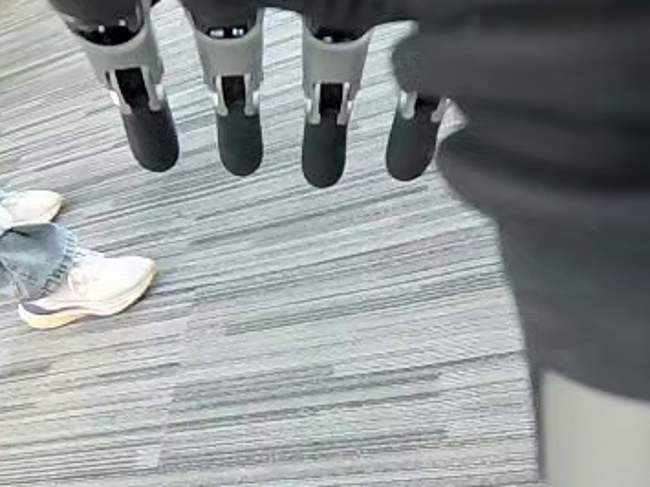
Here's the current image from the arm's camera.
<question>How far is point (x=332, y=246) from where the picture was taken? A rough figure will do.</question>
<answer>Looks like 0.81 meters.</answer>
<question>From point (x=301, y=328), how far is point (x=381, y=378)? A rough figure will do.</question>
<answer>My estimate is 0.13 meters.</answer>
<question>How far is point (x=92, y=238) from me, looking through this camera? A rough figure will do.</question>
<answer>Looks like 0.98 meters.</answer>
<question>From the camera's viewpoint, is point (x=35, y=352) closer in than point (x=381, y=378)? Reply YES or NO.</question>
<answer>NO</answer>
<question>What's the distance to point (x=13, y=423) from the camera position? A rough figure will do.</question>
<answer>0.74 meters from the camera.</answer>
<question>How far into the scene is point (x=96, y=394), counting from the camera? A rough figure will do.</question>
<answer>Point (x=96, y=394) sits about 0.73 meters away.</answer>
<question>Quick one: depth of point (x=301, y=328)? A rough figure will do.</question>
<answer>Point (x=301, y=328) sits about 0.71 meters away.</answer>
